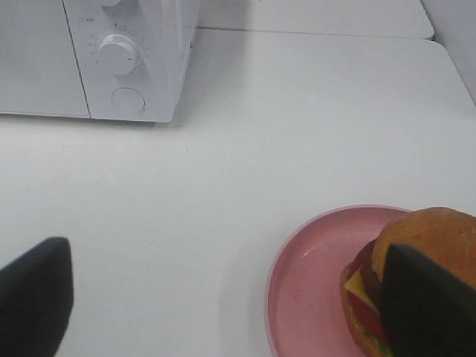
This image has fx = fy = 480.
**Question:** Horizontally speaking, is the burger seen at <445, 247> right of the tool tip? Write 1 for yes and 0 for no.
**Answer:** 1

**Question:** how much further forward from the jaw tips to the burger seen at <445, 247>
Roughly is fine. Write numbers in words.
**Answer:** Sixteen centimetres

